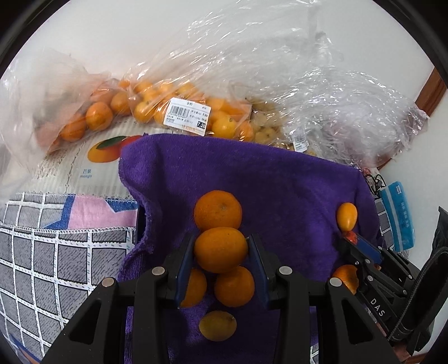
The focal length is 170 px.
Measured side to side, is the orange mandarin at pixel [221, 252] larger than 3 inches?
No.
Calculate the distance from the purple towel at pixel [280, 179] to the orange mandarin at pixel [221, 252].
5.3 inches.
